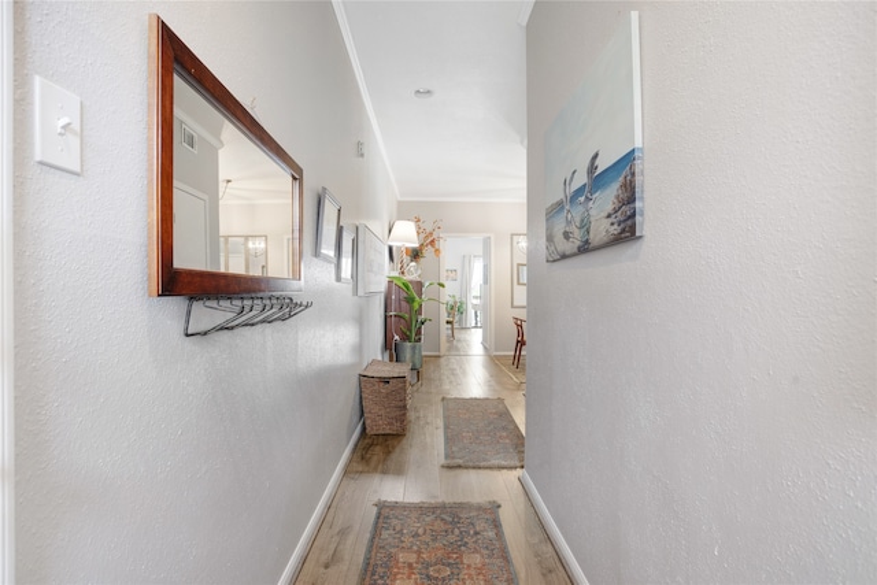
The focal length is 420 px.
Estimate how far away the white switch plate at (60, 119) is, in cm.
56.6
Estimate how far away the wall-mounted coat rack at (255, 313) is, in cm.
109.3
